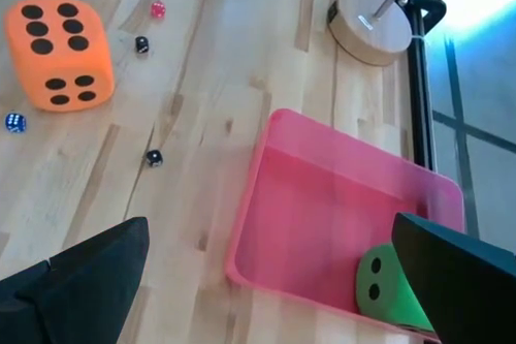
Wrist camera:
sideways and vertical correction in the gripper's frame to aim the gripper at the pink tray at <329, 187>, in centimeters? Right 9.2 centimetres and down 10.7 centimetres.
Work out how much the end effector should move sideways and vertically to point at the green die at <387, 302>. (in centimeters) Right 12.5 centimetres and down 17.4 centimetres.
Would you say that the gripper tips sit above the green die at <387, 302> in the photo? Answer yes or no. Yes.
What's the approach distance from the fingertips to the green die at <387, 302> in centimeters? 16.9 centimetres.
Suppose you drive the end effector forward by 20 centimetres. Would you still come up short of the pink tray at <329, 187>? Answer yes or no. Yes.
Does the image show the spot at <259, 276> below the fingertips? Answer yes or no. Yes.
